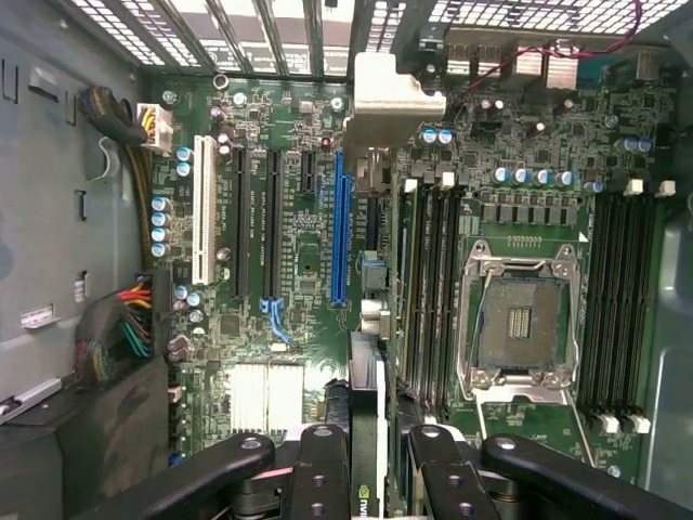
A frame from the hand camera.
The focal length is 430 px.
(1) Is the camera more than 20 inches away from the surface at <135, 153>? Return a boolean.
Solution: False
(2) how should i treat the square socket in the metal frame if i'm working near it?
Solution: keep fingers and tools off the middle of it and hold any chip by its edges.
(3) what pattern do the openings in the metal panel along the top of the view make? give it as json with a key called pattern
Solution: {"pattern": "grid"}
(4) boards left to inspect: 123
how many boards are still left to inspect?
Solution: there are 123 boards left to inspect.
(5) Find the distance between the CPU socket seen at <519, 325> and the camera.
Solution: 10.6 inches
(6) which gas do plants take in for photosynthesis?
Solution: carbon dioxide
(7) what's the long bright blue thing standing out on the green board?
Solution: it's an expansion card slot on the motherboard.
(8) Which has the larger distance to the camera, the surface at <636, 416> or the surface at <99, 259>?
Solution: The surface at <636, 416>
